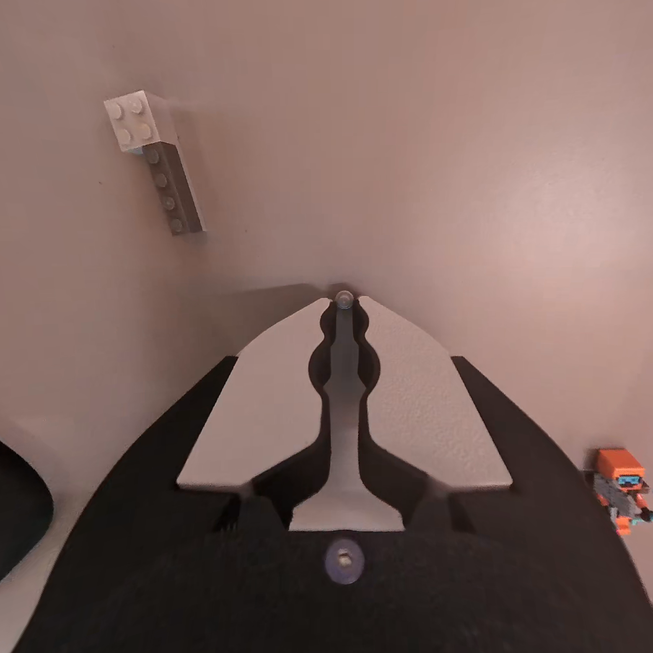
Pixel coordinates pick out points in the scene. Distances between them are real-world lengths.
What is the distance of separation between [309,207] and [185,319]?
3.09 inches

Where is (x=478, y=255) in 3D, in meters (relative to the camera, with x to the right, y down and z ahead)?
(0.061, -0.028, 0.130)

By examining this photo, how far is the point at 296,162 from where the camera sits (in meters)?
0.129

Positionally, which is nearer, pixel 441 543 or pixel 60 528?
pixel 441 543

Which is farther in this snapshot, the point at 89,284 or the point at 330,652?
the point at 89,284

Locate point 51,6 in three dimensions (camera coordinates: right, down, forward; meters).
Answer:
(-0.097, -0.114, 0.125)

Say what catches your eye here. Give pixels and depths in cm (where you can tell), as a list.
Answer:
- smooth grey table (509, 139): 11.5 cm
- stud (343, 299)

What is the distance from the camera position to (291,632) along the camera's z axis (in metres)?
0.043

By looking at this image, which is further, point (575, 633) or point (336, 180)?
point (336, 180)

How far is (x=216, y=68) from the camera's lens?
0.403 feet

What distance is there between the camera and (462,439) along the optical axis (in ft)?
0.232

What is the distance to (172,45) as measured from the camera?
0.403ft

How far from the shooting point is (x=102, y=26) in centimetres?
12.4

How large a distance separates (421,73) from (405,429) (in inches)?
4.60

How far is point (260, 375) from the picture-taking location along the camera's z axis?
0.296 feet

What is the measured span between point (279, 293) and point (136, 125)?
78mm

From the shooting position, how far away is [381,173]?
0.126m

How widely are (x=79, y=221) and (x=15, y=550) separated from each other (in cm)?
21.2
